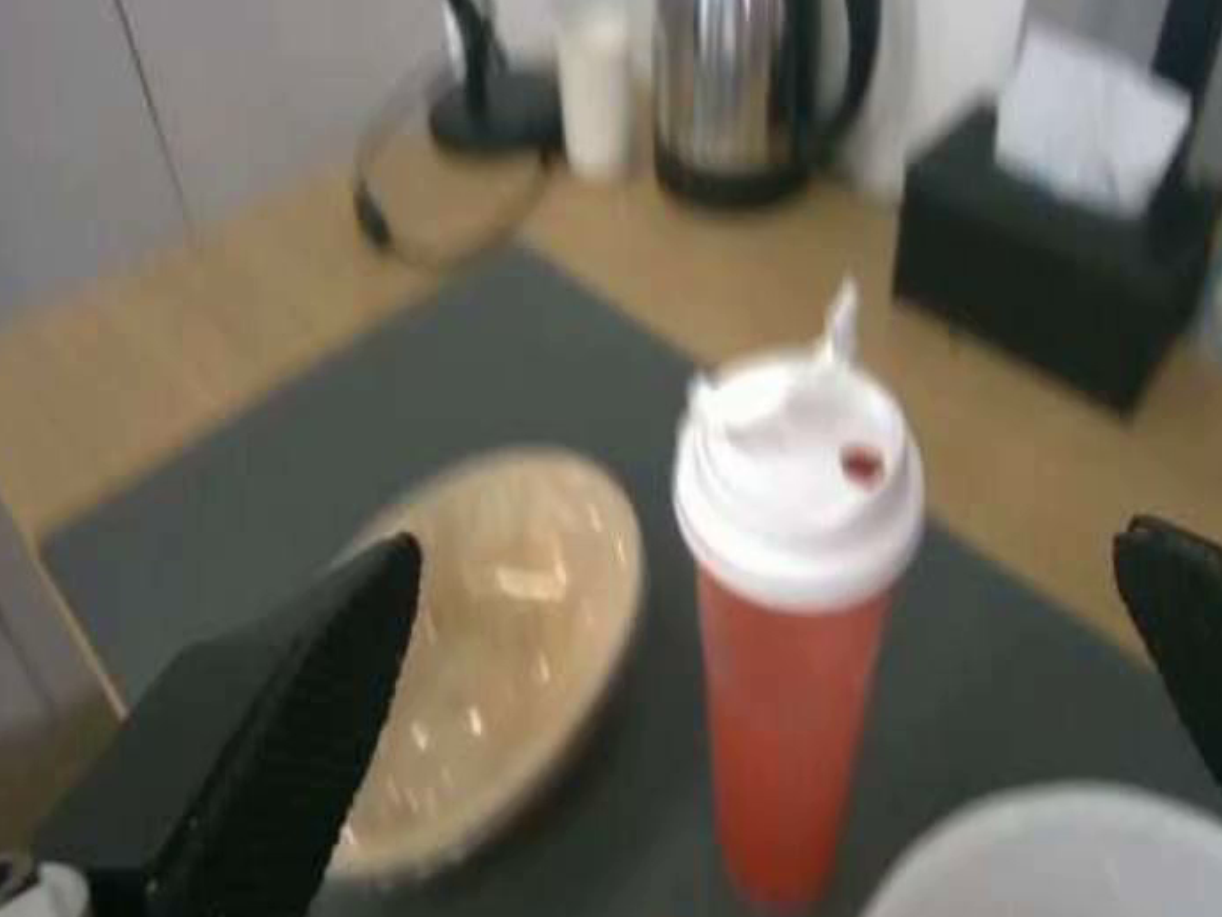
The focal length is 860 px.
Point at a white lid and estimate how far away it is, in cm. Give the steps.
Position in the image: (784, 517)
Edges: (677, 509), (903, 421)
Apparent size = √((903 − 677)² + (509 − 421)²) = 243 px
Actual size ≈ 8.3 cm
Depth = focal length × actual size ÷ apparent size = 860 × 8.3 ÷ 243 = 29.4 cm
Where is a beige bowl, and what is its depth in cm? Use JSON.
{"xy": [525, 529], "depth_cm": 47.5}
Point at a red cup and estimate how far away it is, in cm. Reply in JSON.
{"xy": [784, 671], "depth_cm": 30.5}
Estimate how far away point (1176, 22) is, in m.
0.702
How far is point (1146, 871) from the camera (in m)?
0.333
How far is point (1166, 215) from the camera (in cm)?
59.9
